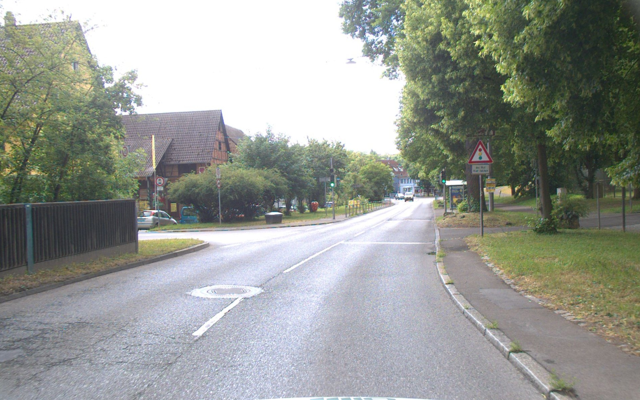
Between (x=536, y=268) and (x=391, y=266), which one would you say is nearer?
(x=536, y=268)

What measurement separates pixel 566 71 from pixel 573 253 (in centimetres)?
543

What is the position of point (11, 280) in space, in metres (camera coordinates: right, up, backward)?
(-4.82, -1.20, -8.53)

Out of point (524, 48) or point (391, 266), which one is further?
point (391, 266)

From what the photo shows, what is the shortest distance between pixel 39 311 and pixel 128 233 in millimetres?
5452

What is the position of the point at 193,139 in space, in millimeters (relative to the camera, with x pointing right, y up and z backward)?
(-13558, 6204, -58279)

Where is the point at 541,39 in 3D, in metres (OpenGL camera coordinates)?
(2.81, 1.95, -6.86)

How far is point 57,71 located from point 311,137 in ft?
146

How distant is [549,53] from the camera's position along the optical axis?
7.21 m

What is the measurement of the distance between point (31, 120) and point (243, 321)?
983 cm

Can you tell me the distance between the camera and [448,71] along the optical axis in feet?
47.9

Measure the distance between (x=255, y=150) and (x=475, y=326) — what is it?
3819 cm

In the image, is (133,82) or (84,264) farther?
(133,82)

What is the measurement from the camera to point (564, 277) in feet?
29.7

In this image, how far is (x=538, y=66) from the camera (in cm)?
795

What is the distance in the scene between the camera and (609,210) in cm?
3055

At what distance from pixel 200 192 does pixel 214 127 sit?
25.4 meters

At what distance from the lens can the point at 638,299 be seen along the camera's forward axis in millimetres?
7035

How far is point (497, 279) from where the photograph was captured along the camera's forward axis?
973 centimetres

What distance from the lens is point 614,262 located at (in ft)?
32.9

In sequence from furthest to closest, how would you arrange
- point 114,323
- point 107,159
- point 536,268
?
1. point 107,159
2. point 536,268
3. point 114,323

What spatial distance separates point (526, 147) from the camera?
15866mm

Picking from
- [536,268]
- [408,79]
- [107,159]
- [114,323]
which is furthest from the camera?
[107,159]
